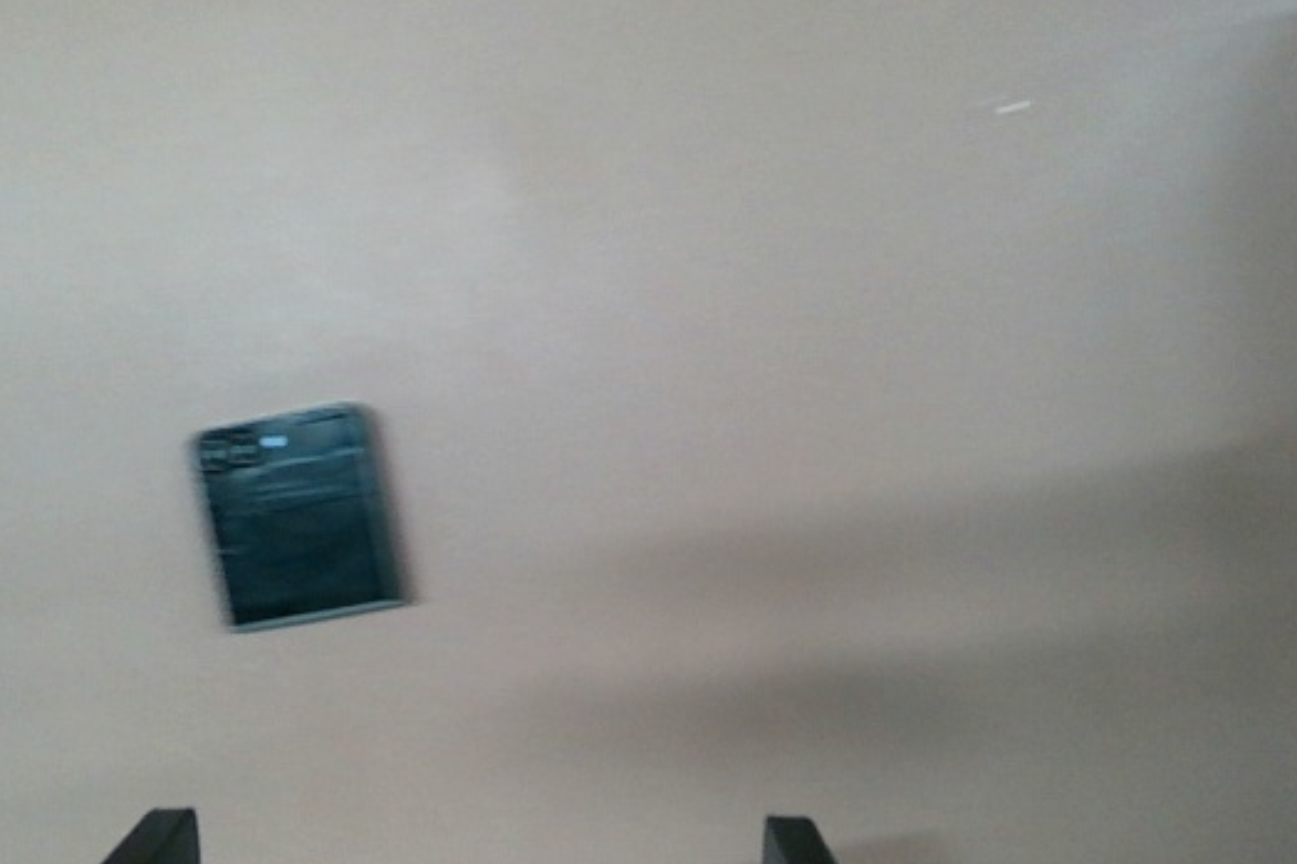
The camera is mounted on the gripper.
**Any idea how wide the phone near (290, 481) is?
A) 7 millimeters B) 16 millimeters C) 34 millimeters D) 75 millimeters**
D

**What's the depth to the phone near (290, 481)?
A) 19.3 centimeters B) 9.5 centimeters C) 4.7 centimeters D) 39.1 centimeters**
D

